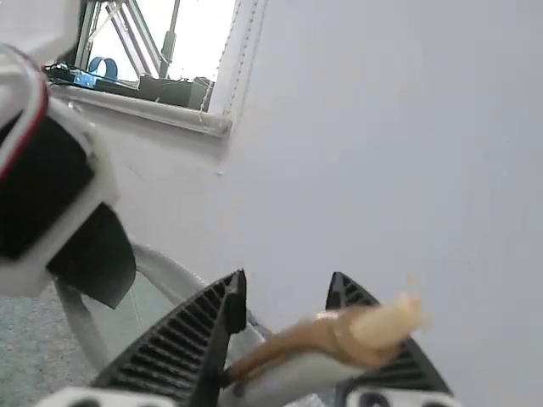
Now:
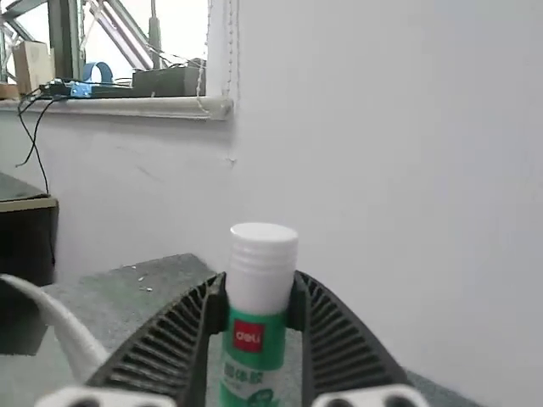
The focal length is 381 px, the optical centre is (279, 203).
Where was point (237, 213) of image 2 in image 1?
[215, 223]
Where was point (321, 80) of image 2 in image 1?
[314, 121]
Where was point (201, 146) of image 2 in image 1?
[193, 156]
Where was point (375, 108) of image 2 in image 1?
[355, 154]
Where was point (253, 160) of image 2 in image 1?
[240, 178]
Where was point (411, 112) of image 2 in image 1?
[383, 164]
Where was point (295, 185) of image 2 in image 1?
[274, 207]
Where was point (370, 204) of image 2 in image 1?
[336, 236]
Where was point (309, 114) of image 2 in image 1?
[298, 148]
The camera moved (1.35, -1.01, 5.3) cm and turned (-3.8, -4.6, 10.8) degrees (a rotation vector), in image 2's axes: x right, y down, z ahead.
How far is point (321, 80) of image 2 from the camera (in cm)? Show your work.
Same point in image 1: (314, 121)
Lens distortion: small
Without the rotation = (314, 121) rotated by (3.8, 4.6, -10.8) degrees = (327, 85)
Shift in x = 327 - 321 = 6 px, too small to triangulate
Depth by eye ~ 46.0 cm
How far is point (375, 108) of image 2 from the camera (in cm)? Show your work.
Same point in image 1: (355, 154)
Lens distortion: small
Without the rotation = (355, 154) rotated by (3.8, 4.6, -10.8) degrees = (375, 110)
Shift in y = 110 - 108 = 2 px, too small to triangulate
Depth by eye ~ 41.8 cm
